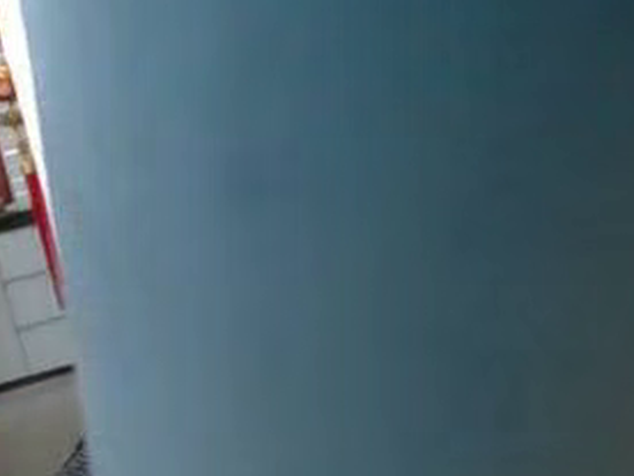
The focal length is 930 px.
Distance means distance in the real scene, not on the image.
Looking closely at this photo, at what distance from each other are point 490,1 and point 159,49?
16 mm

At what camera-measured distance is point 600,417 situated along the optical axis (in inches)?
1.95

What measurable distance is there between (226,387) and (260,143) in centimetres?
1.5

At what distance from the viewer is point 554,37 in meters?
0.043

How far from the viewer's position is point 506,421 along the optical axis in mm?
50

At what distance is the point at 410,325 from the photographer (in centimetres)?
4.9

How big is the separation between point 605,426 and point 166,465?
1.02 inches

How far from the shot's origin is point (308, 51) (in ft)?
0.144

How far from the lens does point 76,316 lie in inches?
2.32

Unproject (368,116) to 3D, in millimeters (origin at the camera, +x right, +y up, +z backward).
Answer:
(2, 6, -44)

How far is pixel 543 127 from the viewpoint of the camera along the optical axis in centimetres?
4.4

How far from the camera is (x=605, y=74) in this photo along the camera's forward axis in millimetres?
44

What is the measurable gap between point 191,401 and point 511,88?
25 millimetres

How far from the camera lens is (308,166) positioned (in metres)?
0.046

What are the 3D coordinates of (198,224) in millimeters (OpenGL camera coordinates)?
(-6, 1, -48)

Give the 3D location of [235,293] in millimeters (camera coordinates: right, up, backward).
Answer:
(-4, -3, -49)
